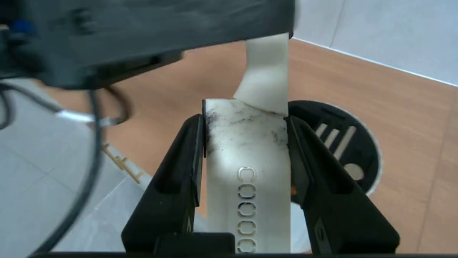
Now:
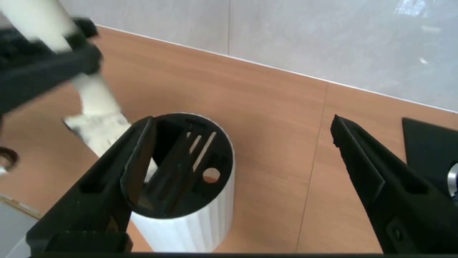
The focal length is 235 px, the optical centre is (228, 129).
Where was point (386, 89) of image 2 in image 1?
out of view
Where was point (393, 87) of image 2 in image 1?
out of view
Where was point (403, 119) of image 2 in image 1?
out of view
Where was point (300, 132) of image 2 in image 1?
[416, 141]
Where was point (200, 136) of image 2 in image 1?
[337, 130]
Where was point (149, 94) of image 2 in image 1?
hidden
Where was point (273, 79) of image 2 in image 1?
[383, 77]
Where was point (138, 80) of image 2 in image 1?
[235, 67]
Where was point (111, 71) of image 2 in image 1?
[210, 56]
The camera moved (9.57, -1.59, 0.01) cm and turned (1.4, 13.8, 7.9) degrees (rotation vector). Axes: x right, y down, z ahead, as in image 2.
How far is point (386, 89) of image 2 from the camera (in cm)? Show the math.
Same point in image 1: out of view, so can't triangulate
Depth ~ 62.6 cm
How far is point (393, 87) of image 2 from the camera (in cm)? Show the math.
Same point in image 1: out of view, so can't triangulate
Depth ~ 61.5 cm
